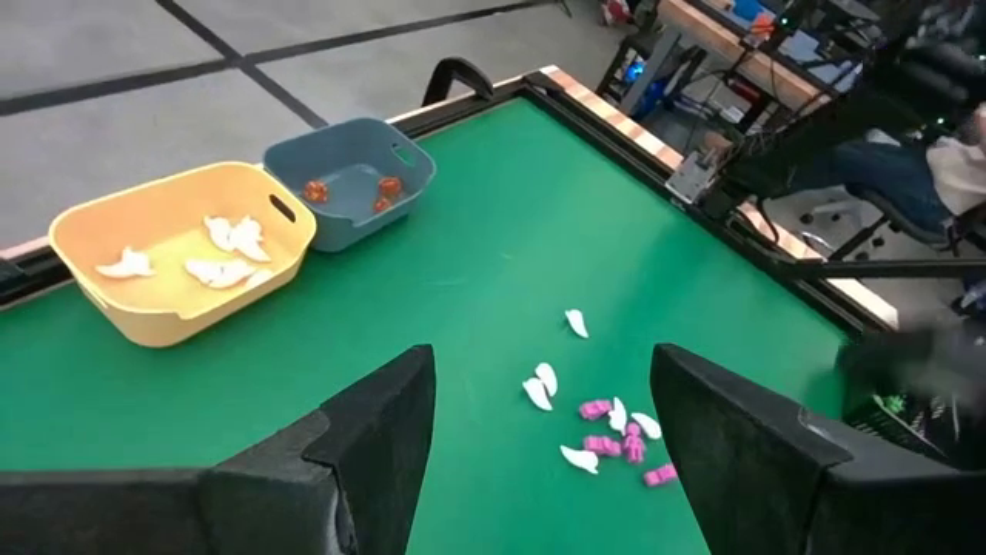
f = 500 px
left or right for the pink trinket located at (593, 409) right
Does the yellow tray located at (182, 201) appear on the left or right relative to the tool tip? left
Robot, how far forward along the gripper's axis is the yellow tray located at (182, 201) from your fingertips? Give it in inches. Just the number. 11.4
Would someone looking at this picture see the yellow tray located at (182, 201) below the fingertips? no
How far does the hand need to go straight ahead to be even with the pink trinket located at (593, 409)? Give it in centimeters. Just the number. 29.7
